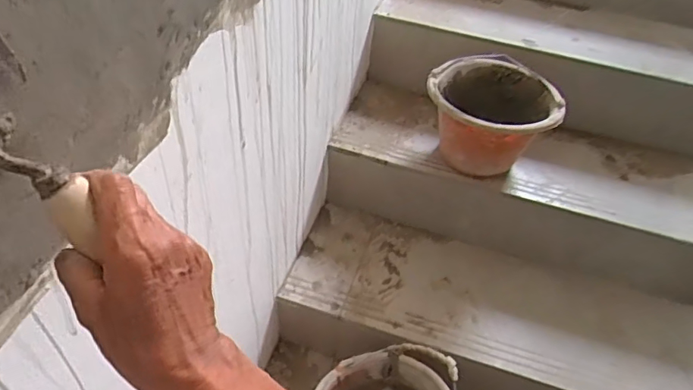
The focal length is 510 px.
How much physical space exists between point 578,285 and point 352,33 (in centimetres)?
74.2

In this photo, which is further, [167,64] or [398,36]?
[398,36]

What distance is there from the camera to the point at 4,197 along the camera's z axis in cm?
32.4

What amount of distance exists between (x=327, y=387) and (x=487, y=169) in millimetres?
493

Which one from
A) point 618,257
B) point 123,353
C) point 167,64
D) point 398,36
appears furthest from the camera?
point 398,36

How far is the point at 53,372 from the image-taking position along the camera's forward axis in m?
0.414

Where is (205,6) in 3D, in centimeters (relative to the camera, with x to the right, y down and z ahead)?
(-13.4, -18.0, 48.9)

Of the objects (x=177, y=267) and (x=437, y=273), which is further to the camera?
(x=437, y=273)

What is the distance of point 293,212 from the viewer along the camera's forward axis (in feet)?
3.154

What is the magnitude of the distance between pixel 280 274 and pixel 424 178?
348mm

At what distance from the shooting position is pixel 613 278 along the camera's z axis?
1.090 meters

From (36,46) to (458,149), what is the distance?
77.1 centimetres

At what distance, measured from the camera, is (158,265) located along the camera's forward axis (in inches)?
11.74

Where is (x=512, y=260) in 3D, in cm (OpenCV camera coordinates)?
(37.6, 14.8, 115.8)

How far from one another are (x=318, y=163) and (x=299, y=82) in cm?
28.6

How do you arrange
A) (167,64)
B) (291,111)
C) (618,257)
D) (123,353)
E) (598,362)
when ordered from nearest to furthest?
(123,353) < (167,64) < (291,111) < (598,362) < (618,257)

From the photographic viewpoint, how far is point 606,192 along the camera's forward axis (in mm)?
1042

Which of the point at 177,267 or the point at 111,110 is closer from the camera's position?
the point at 177,267

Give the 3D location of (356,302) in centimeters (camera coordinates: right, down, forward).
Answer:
(2.0, 21.0, 100.3)

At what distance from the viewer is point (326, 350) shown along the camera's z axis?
1.100m

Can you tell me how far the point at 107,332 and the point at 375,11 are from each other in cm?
100.1

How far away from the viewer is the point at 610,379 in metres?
0.900

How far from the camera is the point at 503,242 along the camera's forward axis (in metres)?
1.136
